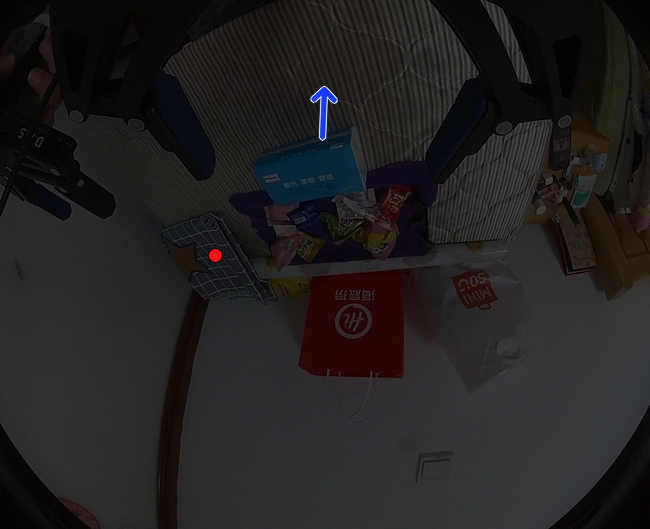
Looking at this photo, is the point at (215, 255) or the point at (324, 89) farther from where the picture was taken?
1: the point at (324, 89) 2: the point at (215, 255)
2
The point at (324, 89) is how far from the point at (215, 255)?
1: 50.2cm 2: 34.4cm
1
